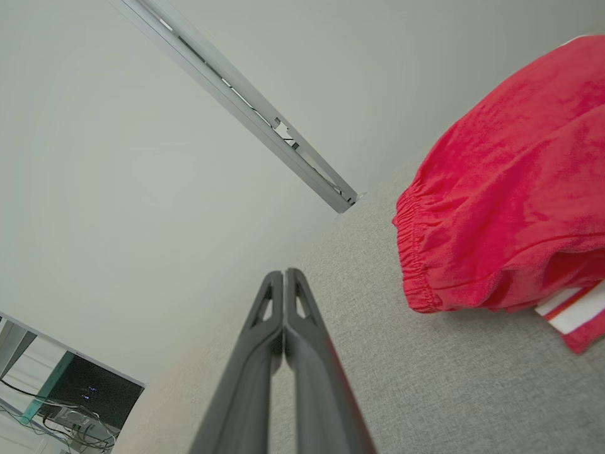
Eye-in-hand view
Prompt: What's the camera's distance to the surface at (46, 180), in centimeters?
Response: 65 centimeters

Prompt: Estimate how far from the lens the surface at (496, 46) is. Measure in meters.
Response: 0.57 meters

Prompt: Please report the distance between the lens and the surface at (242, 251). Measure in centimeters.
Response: 78 centimeters

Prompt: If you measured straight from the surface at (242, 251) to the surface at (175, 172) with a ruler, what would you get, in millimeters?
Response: 250 millimeters

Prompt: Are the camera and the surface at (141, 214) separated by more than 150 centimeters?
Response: no

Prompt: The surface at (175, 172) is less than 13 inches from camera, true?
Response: no

